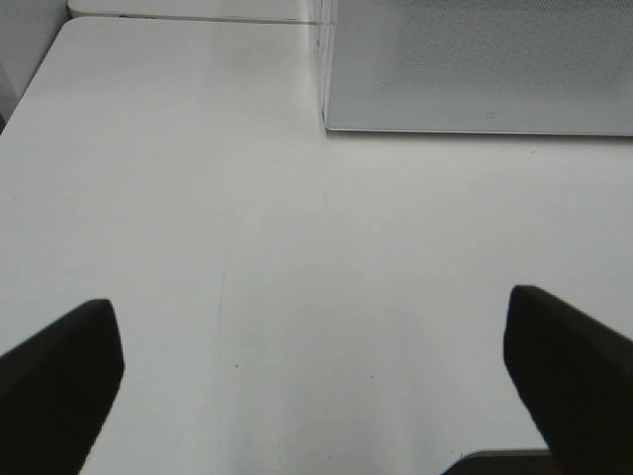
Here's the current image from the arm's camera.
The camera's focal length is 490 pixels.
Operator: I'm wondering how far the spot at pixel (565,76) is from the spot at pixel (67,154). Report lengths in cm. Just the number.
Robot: 50.3
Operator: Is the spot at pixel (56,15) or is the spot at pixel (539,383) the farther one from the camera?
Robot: spot at pixel (56,15)
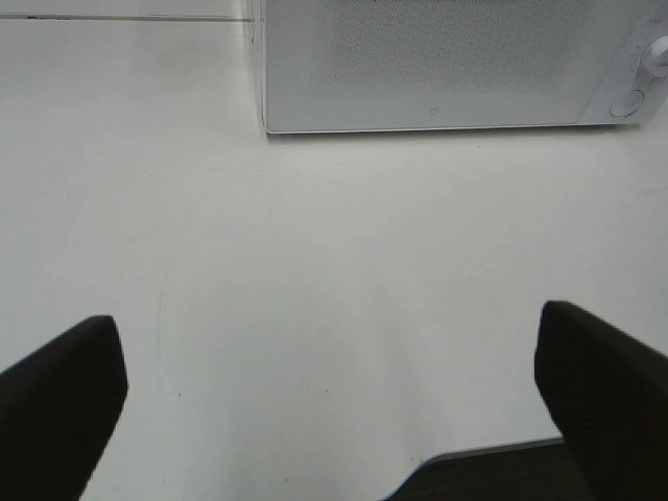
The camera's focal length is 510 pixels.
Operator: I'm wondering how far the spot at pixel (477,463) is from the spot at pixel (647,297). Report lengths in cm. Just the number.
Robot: 22.3
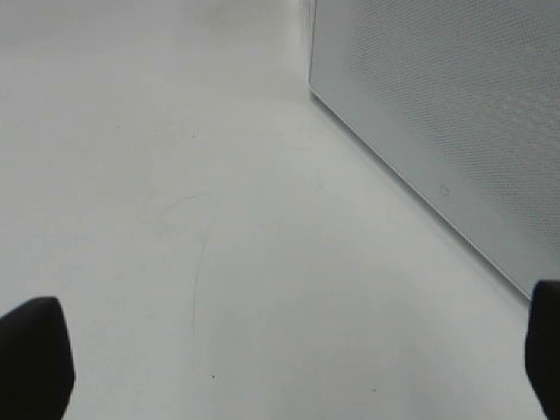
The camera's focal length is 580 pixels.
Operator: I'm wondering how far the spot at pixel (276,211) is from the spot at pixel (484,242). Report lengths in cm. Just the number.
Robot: 15.8
